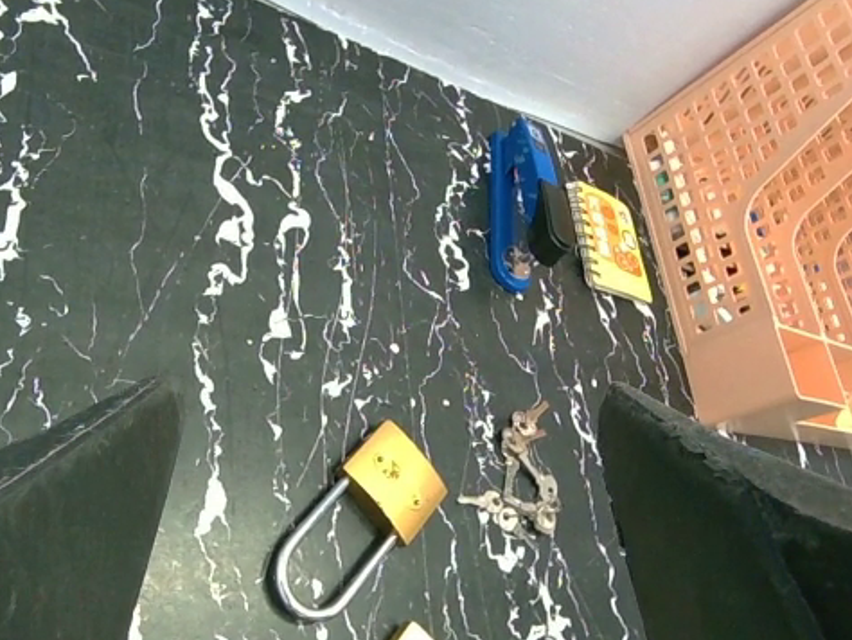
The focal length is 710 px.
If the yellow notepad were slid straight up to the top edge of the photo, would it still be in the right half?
yes

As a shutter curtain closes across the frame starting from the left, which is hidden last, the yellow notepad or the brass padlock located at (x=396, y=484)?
the yellow notepad

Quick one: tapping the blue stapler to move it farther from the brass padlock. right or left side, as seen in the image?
left

